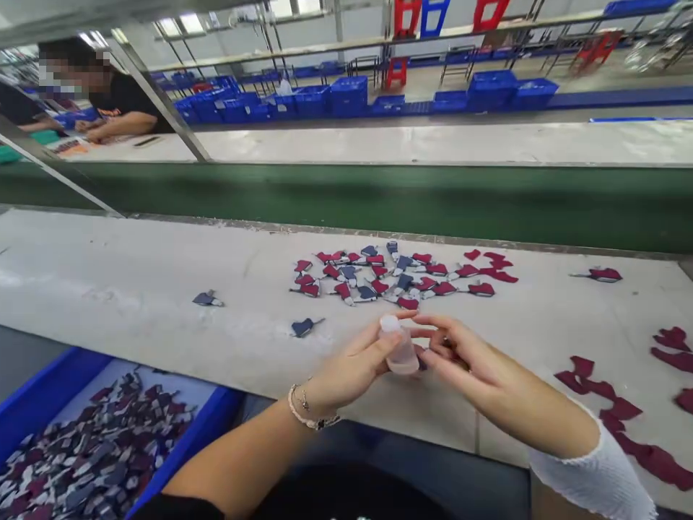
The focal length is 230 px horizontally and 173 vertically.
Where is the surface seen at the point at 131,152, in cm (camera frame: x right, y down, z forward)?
(-111.5, -74.0, 108.2)

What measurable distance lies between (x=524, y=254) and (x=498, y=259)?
0.057m

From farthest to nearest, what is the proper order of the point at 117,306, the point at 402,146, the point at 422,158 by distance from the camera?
the point at 402,146
the point at 422,158
the point at 117,306

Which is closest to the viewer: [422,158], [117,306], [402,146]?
[117,306]

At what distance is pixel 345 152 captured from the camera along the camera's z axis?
854mm

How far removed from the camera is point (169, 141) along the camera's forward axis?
1.074 metres

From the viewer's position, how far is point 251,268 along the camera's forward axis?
18.99 inches

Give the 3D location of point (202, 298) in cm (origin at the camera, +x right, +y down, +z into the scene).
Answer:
(-28.6, 10.1, 43.7)

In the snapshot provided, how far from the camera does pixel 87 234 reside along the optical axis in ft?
2.047

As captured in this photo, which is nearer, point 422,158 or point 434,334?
point 434,334

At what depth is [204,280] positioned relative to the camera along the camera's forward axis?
48.5 centimetres

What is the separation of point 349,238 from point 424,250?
0.164 metres

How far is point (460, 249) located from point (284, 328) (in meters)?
0.400

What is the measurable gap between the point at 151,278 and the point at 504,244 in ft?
2.597

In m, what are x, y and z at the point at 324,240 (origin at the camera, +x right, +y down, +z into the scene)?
(-0.052, -0.060, 0.515)

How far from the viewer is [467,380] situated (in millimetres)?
188

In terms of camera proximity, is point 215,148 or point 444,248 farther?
point 215,148

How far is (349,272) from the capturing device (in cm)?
44.7

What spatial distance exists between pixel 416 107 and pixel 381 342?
3.740m

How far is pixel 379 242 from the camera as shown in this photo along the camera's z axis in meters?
0.491

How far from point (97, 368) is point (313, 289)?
689 millimetres

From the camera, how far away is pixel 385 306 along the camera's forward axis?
399 mm
